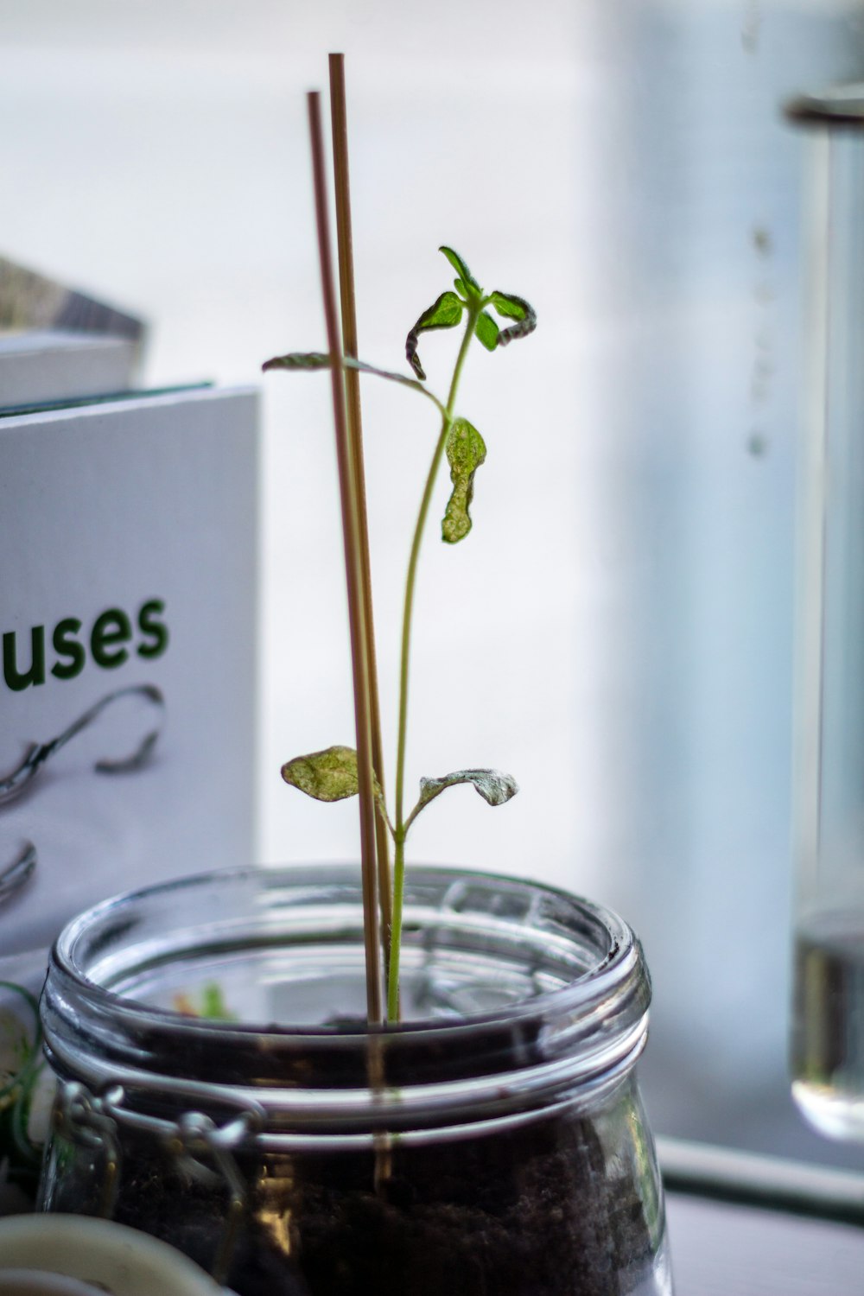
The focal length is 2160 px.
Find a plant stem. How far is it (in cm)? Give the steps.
Pixel: (403, 676)
Opposite edges: (388, 1019), (470, 303)
Size in the image = √((470 - 388)² + (1019 - 303)²) = 721 px
Physical size ≈ 12.3 cm
Depth = focal length × physical size / size in the image = 2160 × 12.3 / 721 = 36.8 cm
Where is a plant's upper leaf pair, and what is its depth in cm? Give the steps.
Pixel: (483, 319)
Opposite edges: (411, 329), (529, 305)
Size in the image = √((529 - 411)² + (329 - 305)²) = 120 px
Physical size ≈ 2.0 cm
Depth = focal length × physical size / size in the image = 2160 × 2.0 / 120 = 36.0 cm
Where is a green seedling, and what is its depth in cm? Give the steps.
Pixel: (454, 528)
Opposite edges: (388, 1015), (454, 253)
Size in the image = √((454 - 388)² + (1015 - 253)²) = 765 px
Physical size ≈ 12.8 cm
Depth = focal length × physical size / size in the image = 2160 × 12.8 / 765 = 36.1 cm
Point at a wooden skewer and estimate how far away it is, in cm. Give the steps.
Pixel: (352, 577)
Opposite edges: (314, 91), (378, 1024)
Size in the image = √((378 - 314)² + (1024 - 91)²) = 935 px
Physical size ≈ 15.2 cm
Depth = focal length × physical size / size in the image = 2160 × 15.2 / 935 = 35.1 cm
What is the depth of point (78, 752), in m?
0.420
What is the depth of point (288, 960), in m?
0.448
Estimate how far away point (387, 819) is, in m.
0.369
